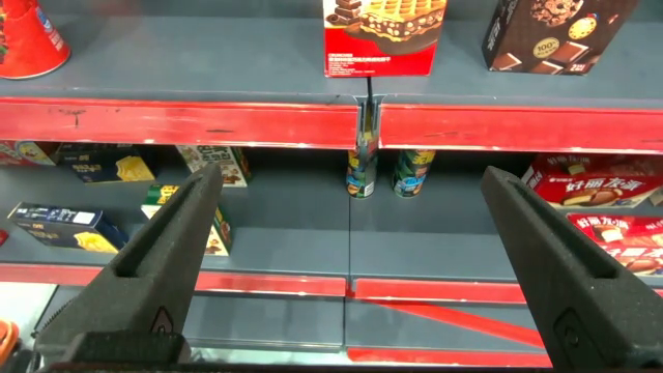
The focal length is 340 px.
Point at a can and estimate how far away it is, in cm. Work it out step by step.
Pixel: (415, 160)
Opposite edges: (396, 167), (426, 176)
Size in pixels = sqrt((426 - 396)**2 + (176 - 167)**2) = 31 px
Actual size ~ 6.3 cm
Depth = focal length * actual size / size in pixels = 340 * 6.3 / 31 = 69.1 cm
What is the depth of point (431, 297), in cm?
68.4
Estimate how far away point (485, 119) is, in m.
0.310
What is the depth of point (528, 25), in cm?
29.7
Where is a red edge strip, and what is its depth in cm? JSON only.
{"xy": [63, 275], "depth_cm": 67.7}
